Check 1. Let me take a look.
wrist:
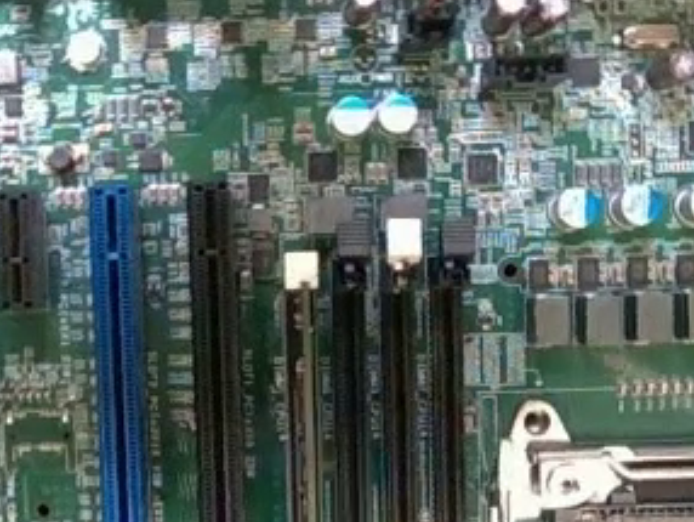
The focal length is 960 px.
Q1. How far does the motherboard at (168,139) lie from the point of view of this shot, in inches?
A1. About 8.0 in from the camera.

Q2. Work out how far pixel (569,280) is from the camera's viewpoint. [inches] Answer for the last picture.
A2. Estimated at 8.3 in.

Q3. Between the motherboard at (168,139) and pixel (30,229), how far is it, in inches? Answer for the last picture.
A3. That's roughly 1.4 in.

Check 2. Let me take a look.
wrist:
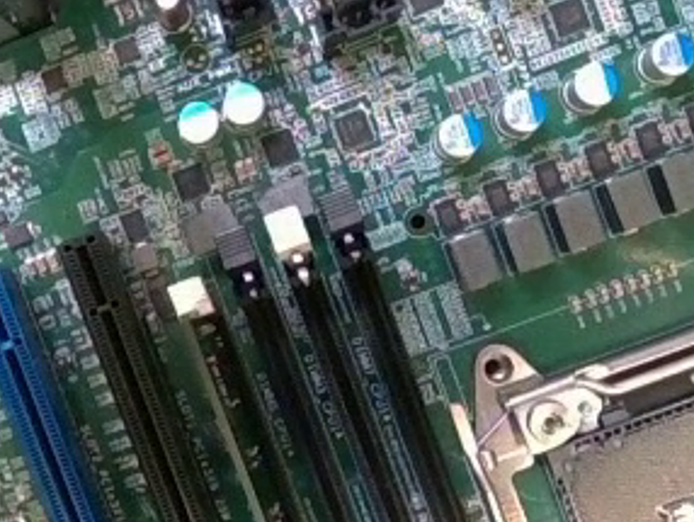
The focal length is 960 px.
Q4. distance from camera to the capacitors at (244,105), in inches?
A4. Roughly 7.1 in.

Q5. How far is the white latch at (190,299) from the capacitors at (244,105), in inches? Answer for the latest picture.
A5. They're about 1.5 in apart.

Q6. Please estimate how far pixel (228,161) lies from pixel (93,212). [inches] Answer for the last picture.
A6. About 1.1 in, straight-line.

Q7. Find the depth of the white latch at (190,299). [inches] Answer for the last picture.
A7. Roughly 6.6 in.

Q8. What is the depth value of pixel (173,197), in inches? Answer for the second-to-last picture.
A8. The depth is 8.0 in.

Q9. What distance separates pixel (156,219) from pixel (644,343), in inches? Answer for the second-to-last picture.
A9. Around 4.2 in.

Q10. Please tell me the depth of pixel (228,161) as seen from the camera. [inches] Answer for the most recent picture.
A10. Somewhere near 7.5 in.

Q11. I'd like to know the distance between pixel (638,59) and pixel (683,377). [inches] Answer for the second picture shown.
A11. It's about 2.4 in.

